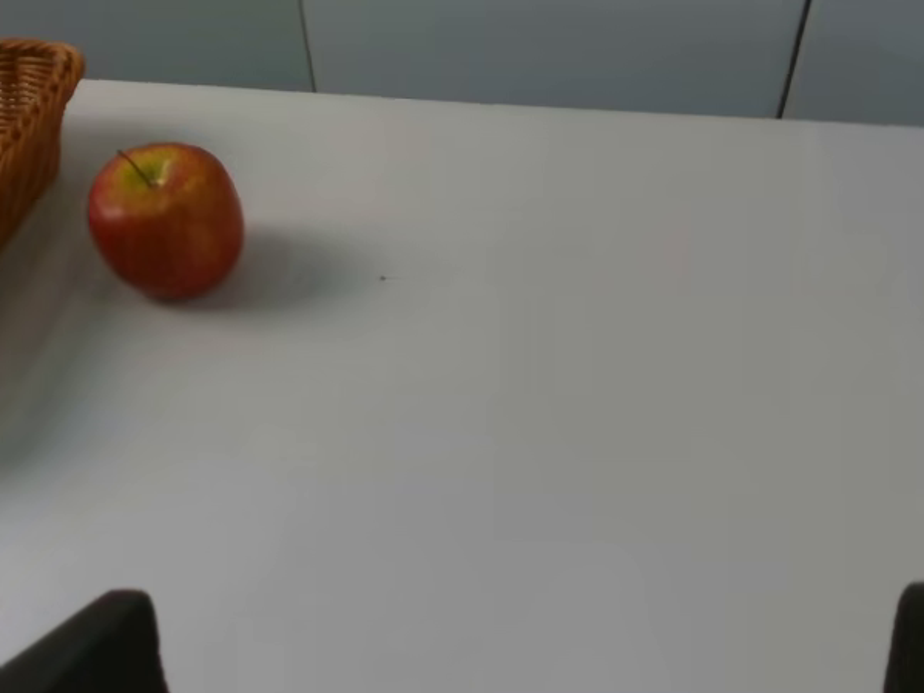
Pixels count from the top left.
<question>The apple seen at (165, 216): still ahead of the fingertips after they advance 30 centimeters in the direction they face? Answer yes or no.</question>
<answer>yes</answer>
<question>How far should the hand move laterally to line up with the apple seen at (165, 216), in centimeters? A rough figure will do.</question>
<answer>I'd say 16 centimeters left.</answer>
